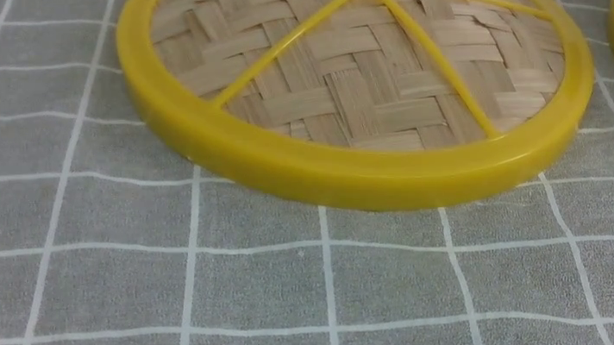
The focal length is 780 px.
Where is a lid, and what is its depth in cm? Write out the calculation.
Position in the image: (357, 70)
Opposite edges: (128, 84), (592, 84)
Size in pixels = 592 - 128 = 464 px
Actual size ≈ 20.6 cm
Distance from the camera = focal length * actual size / size in pixels = 780 * 20.6 / 464 = 34.6 cm
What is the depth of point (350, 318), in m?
0.263
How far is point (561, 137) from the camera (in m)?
0.335
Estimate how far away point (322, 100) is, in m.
0.311
